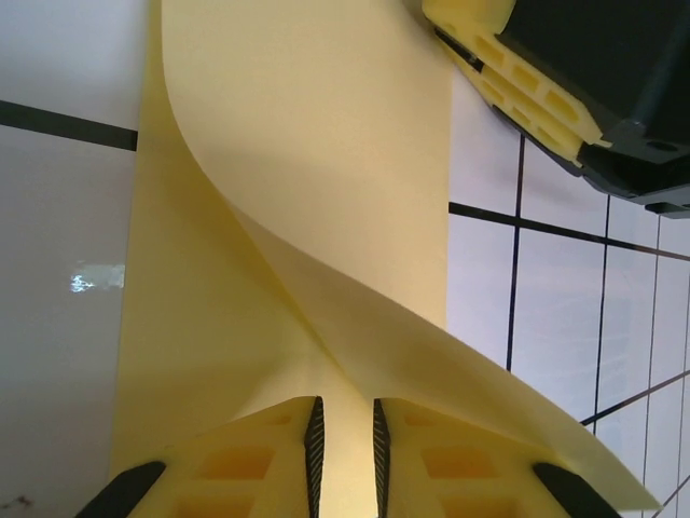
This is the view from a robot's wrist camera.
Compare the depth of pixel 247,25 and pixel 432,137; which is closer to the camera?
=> I'd say pixel 247,25.
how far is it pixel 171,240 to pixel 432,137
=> About 90 millimetres apart.
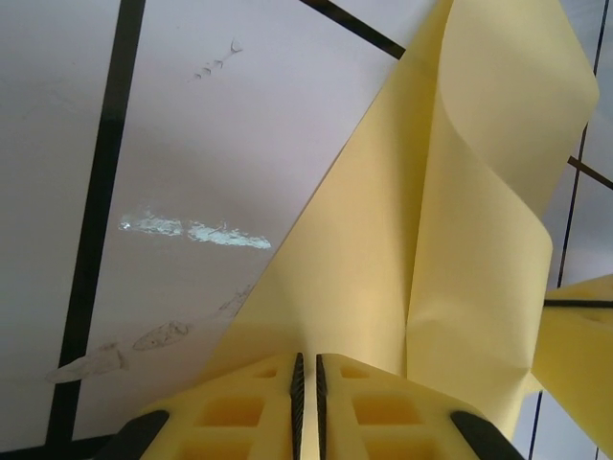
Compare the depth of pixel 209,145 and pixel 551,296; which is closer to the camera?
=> I'd say pixel 209,145.
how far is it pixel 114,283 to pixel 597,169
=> About 231 millimetres apart.
